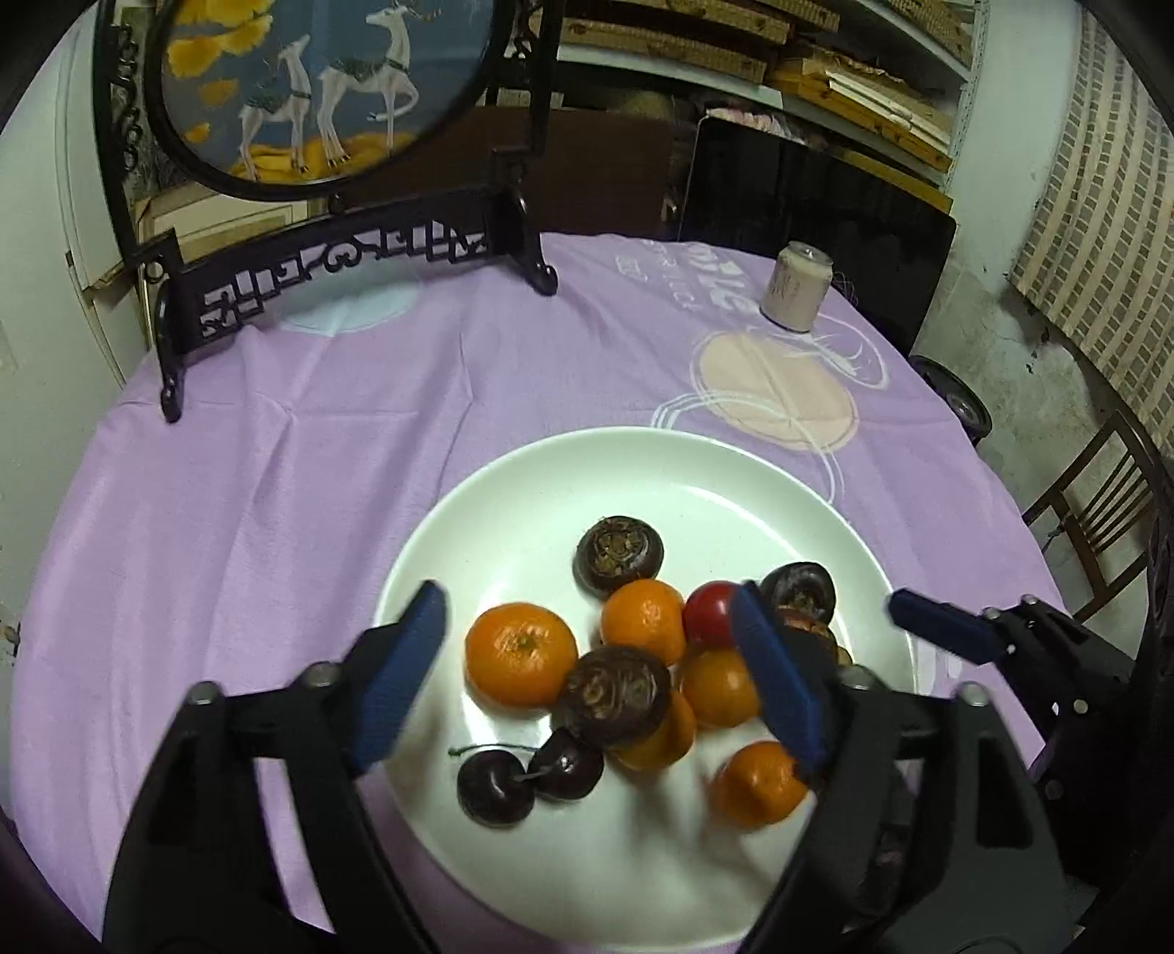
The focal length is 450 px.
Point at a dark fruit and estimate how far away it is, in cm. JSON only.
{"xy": [621, 551], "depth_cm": 20.1}
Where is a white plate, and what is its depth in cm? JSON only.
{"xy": [719, 521], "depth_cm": 24.6}
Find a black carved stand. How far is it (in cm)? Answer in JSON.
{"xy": [279, 263], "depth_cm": 29.8}
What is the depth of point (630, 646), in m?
0.15
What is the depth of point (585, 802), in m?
0.14
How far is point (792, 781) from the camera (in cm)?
13.1
